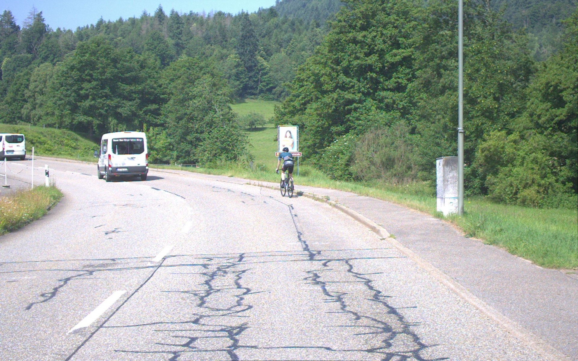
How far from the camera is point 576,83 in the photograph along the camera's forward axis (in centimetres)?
5789

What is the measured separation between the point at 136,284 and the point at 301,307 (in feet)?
10.1

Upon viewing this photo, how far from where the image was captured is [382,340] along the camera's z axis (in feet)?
27.3

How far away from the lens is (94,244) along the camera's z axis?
18535 mm

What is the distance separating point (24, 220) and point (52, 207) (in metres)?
5.12

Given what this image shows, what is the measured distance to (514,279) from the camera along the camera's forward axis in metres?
11.8

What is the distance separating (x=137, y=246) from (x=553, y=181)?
4797 centimetres

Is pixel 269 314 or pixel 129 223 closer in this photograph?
pixel 269 314

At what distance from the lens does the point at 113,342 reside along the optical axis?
27.9ft

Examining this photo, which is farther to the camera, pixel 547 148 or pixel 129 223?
pixel 547 148

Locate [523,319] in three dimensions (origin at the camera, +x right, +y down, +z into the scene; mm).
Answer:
(2083, 1247, 9109)

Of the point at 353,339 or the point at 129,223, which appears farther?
the point at 129,223

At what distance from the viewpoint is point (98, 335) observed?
8814 mm

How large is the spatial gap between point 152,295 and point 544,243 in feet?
19.4

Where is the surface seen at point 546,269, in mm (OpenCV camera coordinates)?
(3211, 1139, 12759)

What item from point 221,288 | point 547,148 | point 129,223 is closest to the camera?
point 221,288

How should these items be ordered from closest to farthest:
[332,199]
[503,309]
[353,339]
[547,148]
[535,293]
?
[353,339] → [503,309] → [535,293] → [332,199] → [547,148]

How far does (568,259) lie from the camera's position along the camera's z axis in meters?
13.4

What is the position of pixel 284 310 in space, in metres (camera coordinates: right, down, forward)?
(-0.02, 1.29, 10.01)

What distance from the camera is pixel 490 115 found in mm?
70259

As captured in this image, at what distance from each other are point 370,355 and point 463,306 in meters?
2.63

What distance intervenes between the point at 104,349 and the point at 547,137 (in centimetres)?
5799

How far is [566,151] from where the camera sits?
62870mm
